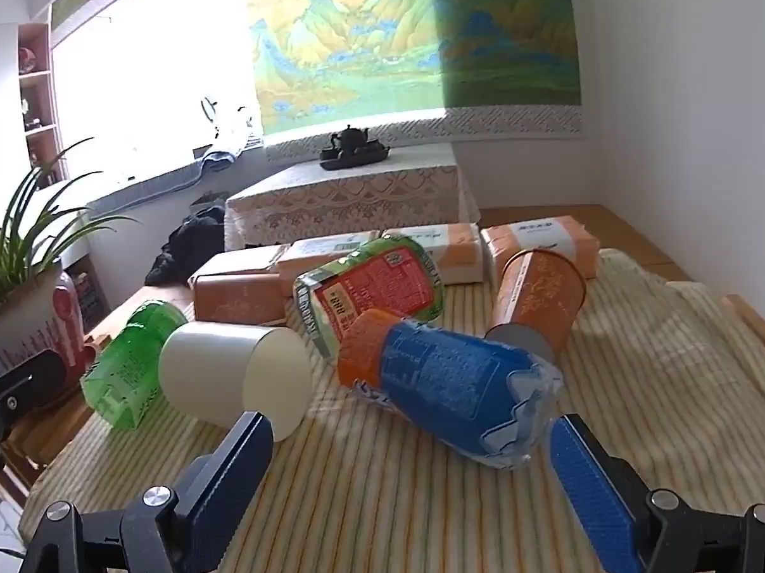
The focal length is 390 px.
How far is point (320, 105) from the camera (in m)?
1.560
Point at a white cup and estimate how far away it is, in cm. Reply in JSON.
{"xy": [219, 372], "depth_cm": 21.5}
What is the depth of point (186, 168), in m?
1.697
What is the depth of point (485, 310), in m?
0.368
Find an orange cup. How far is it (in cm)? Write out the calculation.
Location: (543, 291)
Opposite edges: (499, 287), (576, 315)
Size in the image = sqrt((576 - 499)^2 + (315 - 287)^2) = 82 px
Physical size ≈ 6.1 cm
Depth = focal length * physical size / size in the image = 390 * 6.1 / 82 = 29.0 cm
